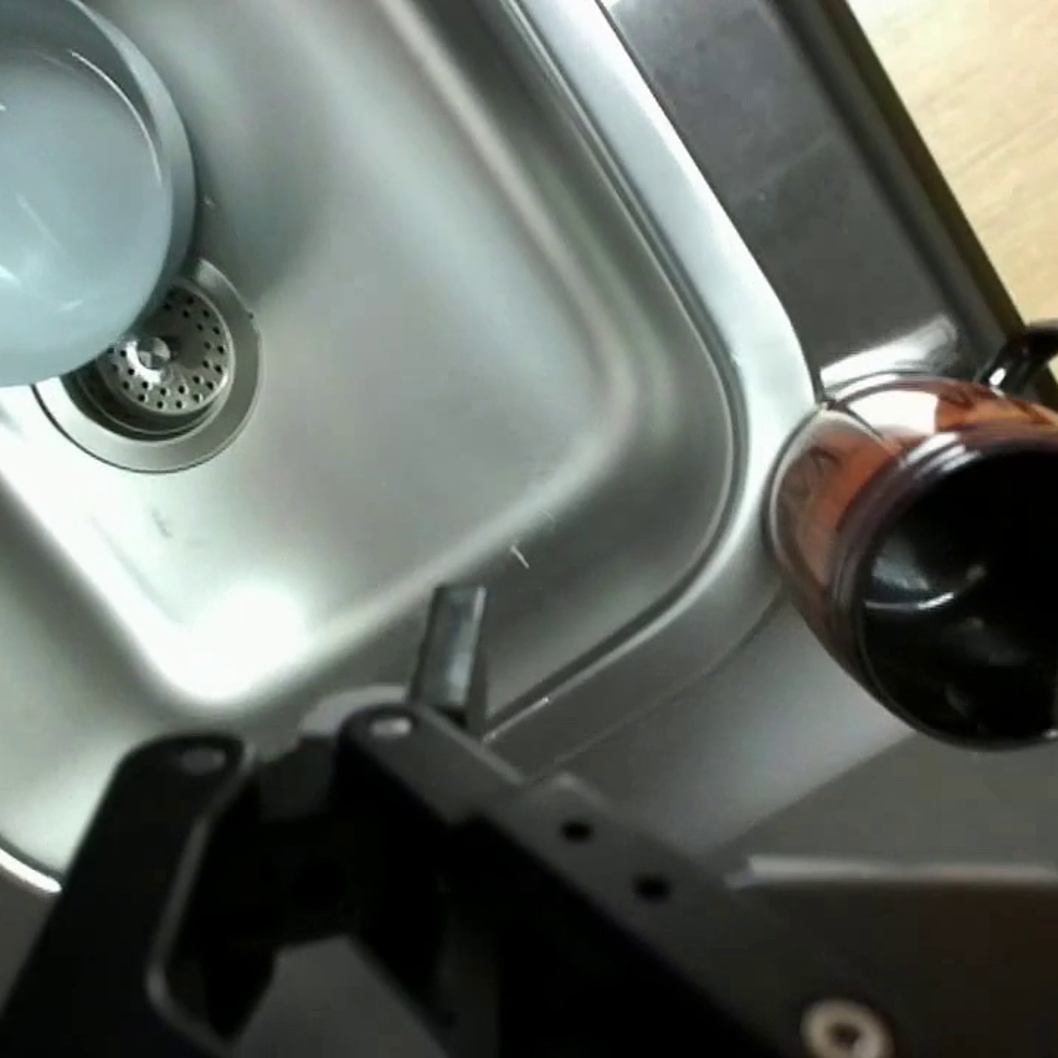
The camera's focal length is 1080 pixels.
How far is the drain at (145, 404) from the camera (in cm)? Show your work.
Physical span ≈ 10.5 cm
Endpoints: (87, 450), (252, 322)
Apparent span = √((252 - 87)² + (450 - 322)²) = 209 px
Distance = focal length · physical span / apparent span = 1080 · 10.5 / 209 = 54.3 cm
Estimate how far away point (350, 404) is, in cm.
51.4
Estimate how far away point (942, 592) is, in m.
0.37
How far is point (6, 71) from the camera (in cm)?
48.2
